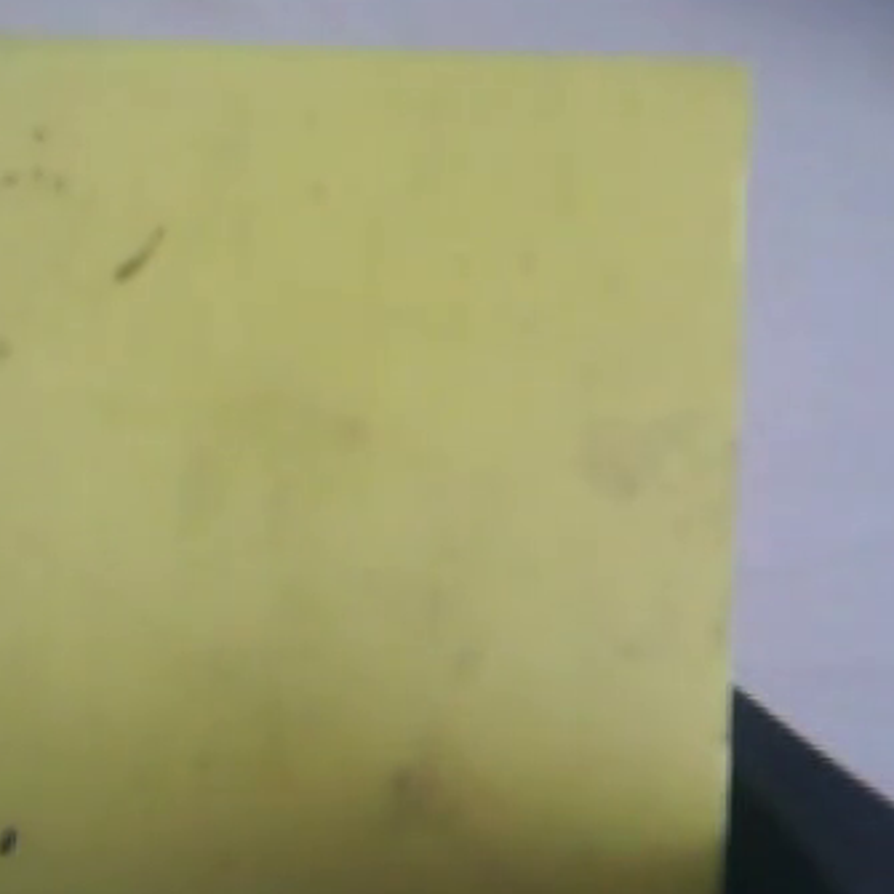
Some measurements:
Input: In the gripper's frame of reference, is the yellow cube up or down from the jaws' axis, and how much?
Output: 3.7 centimeters up
